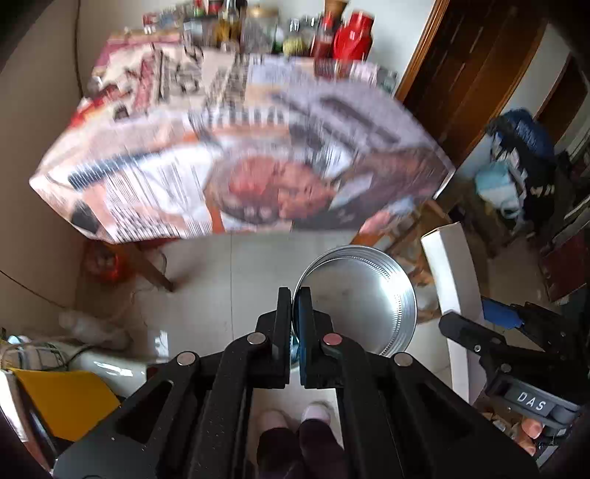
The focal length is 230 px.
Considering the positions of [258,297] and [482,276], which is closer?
[482,276]

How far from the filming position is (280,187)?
0.32 metres

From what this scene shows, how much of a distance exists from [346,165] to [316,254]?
745mm

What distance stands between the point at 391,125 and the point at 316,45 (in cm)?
38.2

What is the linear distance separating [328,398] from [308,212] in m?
0.75

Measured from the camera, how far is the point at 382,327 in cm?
13.1

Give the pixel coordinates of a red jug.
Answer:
(352,37)

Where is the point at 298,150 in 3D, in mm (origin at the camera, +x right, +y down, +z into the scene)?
(5, -108, 267)

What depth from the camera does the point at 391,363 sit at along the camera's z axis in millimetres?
64

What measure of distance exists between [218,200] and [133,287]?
2.548 feet

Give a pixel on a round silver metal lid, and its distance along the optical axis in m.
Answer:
(360, 306), 0.135 m

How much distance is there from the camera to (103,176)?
0.744 ft

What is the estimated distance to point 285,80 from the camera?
1.264ft

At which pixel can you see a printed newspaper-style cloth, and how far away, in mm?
(236, 155), 257 mm

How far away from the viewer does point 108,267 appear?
2.081 ft

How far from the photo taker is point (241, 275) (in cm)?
90.9

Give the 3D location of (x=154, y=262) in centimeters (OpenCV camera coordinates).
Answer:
(-61.4, 11.2, 85.2)

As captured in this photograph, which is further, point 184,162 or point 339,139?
point 339,139

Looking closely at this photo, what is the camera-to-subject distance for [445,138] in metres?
1.37

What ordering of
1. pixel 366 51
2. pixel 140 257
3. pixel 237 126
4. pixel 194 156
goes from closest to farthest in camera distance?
pixel 194 156, pixel 237 126, pixel 366 51, pixel 140 257
